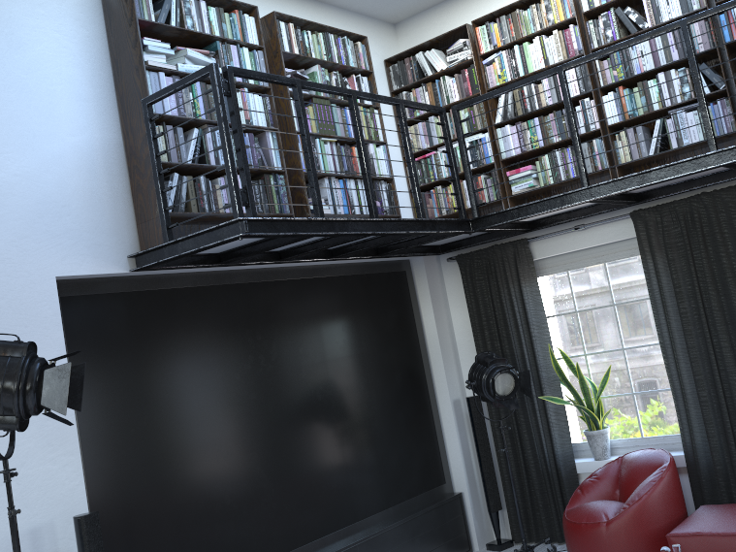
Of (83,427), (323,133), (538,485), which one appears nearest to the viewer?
(83,427)

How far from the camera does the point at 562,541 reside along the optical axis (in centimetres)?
669

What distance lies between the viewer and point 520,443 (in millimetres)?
6877

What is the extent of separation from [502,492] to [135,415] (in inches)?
135

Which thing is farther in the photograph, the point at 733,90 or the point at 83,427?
the point at 733,90

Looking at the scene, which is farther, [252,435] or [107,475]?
[252,435]

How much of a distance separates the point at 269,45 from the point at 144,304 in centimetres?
204

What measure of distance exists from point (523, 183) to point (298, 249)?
1946 mm

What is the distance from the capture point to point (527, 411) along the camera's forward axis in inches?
270

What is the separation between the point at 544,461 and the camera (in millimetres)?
6738

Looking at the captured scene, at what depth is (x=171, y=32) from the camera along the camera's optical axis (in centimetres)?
520

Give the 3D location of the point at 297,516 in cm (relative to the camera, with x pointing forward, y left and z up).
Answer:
(571, 46, -158)

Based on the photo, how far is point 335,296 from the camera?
6.42 meters

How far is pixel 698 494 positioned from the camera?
6052 mm

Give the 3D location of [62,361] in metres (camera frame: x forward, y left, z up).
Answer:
(4.50, 1.58, -0.44)

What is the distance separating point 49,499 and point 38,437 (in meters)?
0.31

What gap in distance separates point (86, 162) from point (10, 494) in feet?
6.57

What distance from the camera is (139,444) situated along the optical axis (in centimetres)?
489

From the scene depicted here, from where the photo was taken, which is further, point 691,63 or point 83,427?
point 691,63

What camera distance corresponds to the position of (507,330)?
6919mm

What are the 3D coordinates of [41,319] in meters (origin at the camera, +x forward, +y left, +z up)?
(4.45, 1.68, -0.22)

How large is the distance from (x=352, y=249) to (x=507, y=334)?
1611 millimetres

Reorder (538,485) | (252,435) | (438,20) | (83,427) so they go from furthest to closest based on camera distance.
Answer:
(438,20) > (538,485) > (252,435) > (83,427)
